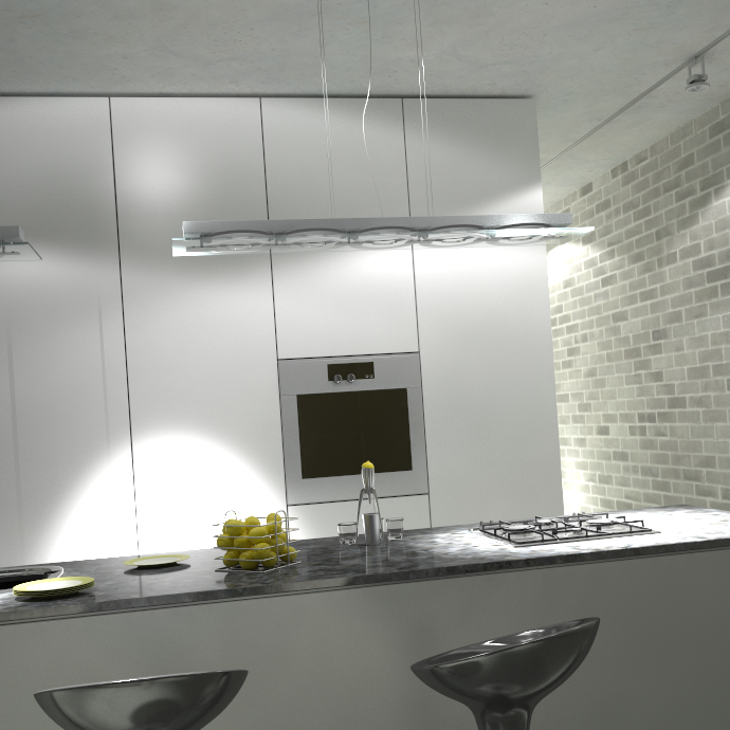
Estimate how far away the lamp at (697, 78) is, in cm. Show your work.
Opposite edges: (697, 57), (697, 92)
Actual size ≈ 16.4 cm
Size in the image = 92 − 57 = 35 px
Focal length ≈ 940 px
Depth = focal length × actual size / size in the image = 940 × 16.4 / 35 = 440.5 cm
